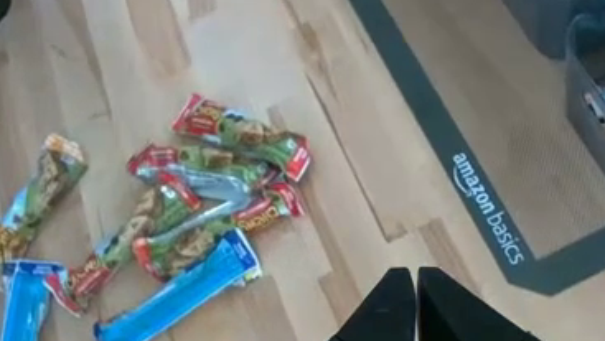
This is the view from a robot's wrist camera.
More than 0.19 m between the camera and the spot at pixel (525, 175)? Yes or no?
Yes
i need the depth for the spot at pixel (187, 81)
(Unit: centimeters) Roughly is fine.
50 cm
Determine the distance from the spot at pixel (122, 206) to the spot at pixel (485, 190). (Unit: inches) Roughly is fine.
12 in
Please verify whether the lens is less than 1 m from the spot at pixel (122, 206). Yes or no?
Yes
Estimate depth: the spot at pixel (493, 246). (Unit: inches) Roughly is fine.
14 in
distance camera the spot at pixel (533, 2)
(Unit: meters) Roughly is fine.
0.37 m
